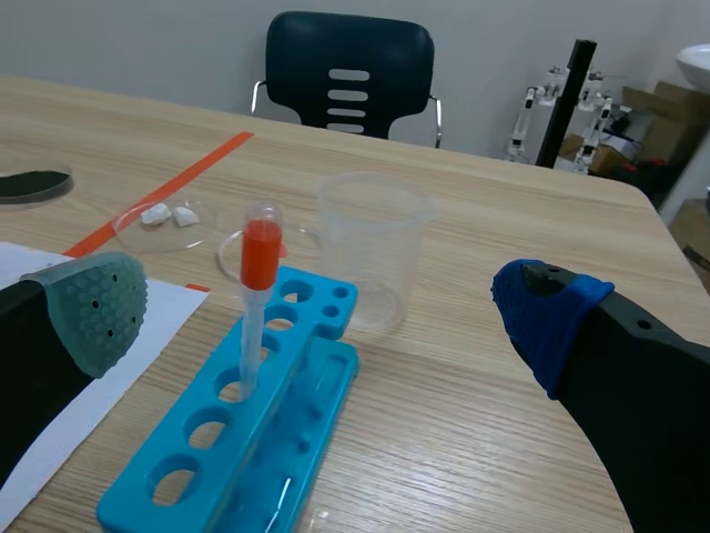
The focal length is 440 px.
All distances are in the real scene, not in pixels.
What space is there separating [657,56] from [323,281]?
217.9 centimetres

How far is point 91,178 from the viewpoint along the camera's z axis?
1.524 feet

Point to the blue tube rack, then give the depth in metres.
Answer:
(239, 445), 0.162 metres

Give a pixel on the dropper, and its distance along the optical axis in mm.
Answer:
(253,314), 151 mm

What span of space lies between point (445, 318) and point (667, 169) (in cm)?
223.5

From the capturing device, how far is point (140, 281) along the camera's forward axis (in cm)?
10.4

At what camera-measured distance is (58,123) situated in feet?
1.88

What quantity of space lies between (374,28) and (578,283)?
1216mm

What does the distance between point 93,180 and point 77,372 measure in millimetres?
450

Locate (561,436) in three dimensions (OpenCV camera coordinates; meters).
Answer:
(0.122, 0.106, 0.263)

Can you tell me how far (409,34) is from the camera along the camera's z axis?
1124mm

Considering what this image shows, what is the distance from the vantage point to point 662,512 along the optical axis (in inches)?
2.74

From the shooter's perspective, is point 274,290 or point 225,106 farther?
point 225,106

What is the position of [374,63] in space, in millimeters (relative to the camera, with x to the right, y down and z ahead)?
(33, -537, 1161)

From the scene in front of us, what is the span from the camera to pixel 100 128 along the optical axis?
0.57 metres

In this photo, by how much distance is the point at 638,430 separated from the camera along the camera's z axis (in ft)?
0.24

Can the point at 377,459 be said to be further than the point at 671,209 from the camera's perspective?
No

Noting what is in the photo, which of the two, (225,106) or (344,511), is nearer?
(344,511)

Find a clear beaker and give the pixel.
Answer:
[372, 250]

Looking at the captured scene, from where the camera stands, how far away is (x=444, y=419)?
265mm
